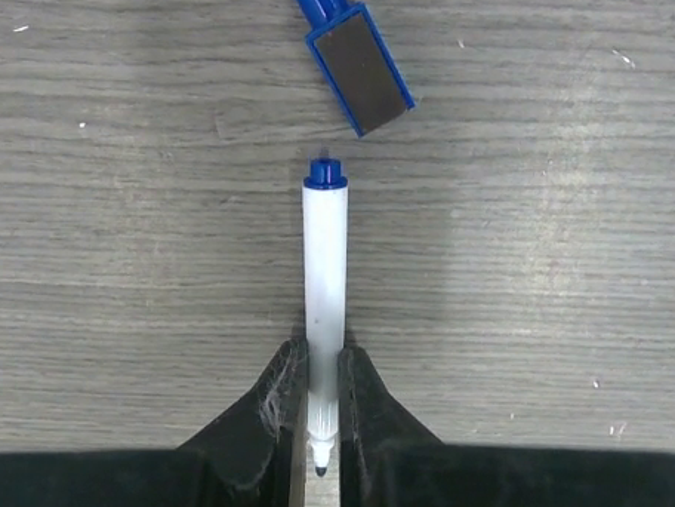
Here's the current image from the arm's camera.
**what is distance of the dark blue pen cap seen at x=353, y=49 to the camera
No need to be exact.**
Estimated at 11 centimeters.

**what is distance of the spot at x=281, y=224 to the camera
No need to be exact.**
Estimated at 14 centimeters.

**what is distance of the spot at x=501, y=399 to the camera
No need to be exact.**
Estimated at 16 centimeters.

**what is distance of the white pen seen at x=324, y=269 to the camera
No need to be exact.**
Estimated at 14 centimeters.

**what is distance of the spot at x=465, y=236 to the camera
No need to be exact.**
Estimated at 14 centimeters.

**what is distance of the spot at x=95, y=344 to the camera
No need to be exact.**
Estimated at 15 centimeters.

